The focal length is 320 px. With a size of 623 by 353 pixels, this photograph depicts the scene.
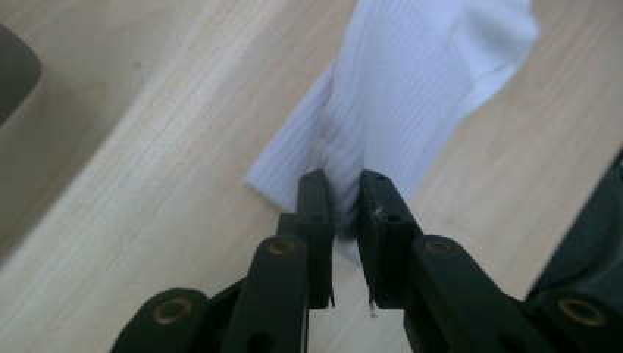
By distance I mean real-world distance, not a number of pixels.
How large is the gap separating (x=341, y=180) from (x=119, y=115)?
0.318 ft

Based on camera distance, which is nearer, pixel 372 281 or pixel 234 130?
pixel 372 281

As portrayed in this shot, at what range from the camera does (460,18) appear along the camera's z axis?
0.500 ft

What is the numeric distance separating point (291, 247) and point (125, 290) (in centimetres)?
10.5

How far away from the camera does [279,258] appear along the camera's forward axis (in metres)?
0.07

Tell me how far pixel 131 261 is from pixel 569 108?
24.9cm

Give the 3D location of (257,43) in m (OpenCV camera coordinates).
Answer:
(-0.024, -0.060, 0.144)

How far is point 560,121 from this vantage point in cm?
18.8

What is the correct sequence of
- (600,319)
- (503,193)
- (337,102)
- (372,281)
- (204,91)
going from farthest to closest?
(503,193)
(204,91)
(337,102)
(372,281)
(600,319)

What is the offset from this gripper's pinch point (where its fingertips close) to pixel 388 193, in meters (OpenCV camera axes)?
(0.012, -0.003, -0.023)

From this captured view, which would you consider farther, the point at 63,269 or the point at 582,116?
the point at 582,116

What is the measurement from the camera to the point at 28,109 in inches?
4.86

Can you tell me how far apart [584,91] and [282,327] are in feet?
0.76

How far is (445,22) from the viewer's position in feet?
0.50

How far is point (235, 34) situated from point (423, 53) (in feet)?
0.29

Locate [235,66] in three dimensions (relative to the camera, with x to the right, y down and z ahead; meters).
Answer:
(-0.034, -0.049, 0.142)

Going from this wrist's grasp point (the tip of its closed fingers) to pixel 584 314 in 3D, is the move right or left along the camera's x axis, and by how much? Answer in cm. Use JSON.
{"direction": "right", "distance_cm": 3.7}

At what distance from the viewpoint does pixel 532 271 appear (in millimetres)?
188

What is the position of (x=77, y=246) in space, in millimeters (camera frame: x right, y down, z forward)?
(-96, 29, 130)

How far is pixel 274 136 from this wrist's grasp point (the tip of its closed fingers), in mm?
51

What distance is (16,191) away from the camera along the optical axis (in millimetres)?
124

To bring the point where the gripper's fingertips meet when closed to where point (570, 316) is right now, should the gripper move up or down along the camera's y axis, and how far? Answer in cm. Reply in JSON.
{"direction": "down", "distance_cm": 1.6}

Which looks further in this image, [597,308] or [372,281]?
[372,281]

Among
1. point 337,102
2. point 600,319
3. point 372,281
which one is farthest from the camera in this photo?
point 337,102

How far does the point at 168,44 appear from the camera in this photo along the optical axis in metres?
0.14

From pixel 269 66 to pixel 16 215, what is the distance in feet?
0.39

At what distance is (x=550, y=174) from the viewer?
0.19m
